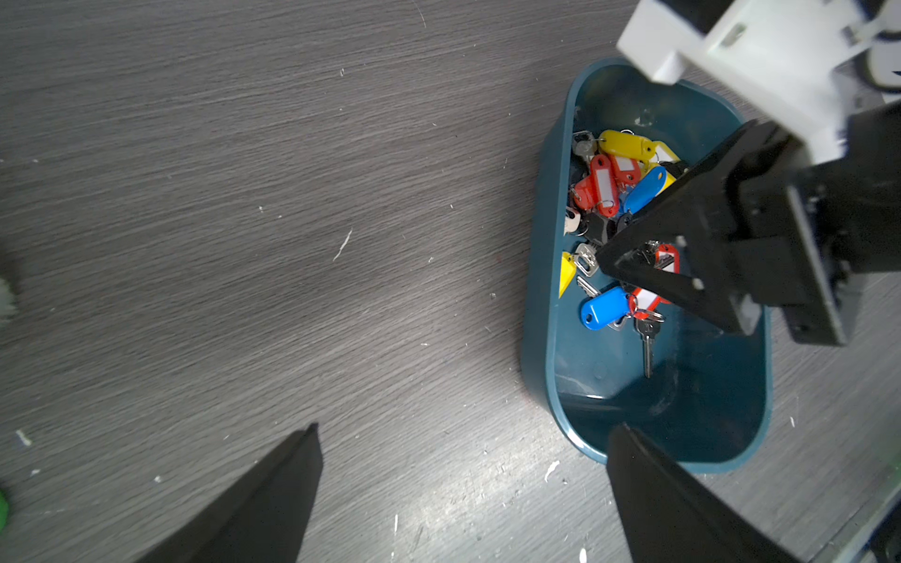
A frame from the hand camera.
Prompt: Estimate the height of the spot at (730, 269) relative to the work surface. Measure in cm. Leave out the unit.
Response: 13.4

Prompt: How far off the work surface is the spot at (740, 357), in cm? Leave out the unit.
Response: 5.2

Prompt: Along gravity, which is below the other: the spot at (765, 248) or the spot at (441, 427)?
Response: spot at (441, 427)

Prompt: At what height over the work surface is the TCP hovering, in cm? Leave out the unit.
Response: 12.7

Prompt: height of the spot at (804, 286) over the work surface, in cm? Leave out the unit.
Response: 15.2

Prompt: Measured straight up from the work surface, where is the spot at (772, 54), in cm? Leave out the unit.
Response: 15.8

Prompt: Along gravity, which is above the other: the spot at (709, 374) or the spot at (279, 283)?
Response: spot at (709, 374)

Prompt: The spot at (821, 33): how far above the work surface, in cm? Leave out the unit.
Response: 16.6

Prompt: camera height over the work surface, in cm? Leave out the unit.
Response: 22.6

